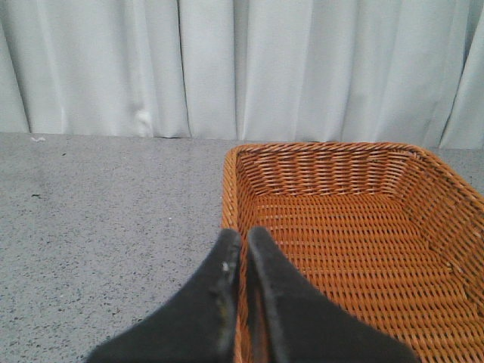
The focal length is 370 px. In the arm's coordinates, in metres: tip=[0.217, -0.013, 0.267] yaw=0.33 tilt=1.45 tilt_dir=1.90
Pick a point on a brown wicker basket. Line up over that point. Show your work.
Brown wicker basket: at (375, 221)
Where the gripper would land: below the image
Offset right in the image ≈ 0.158 m
Offset up in the image ≈ 0.245 m
Image right, in the arm's axes = (cos(yaw), sin(yaw)) = (cos(0.33), sin(0.33)) = (0.946, 0.324)
Image up, in the arm's axes = (-sin(yaw), cos(yaw)) = (-0.324, 0.946)
Move = offset right × image right + offset up × image up = 0.158 × (0.946, 0.324) + 0.245 × (-0.324, 0.946) = (0.070, 0.283) m
Goal = tip + move = (0.217, -0.013) + (0.070, 0.283) = (0.287, 0.270) m
Distance to move = √(0.070² + 0.283²) = 0.292 m
Lined up already (within 0.02 m)? 0.292 ≥ 0.02, so no
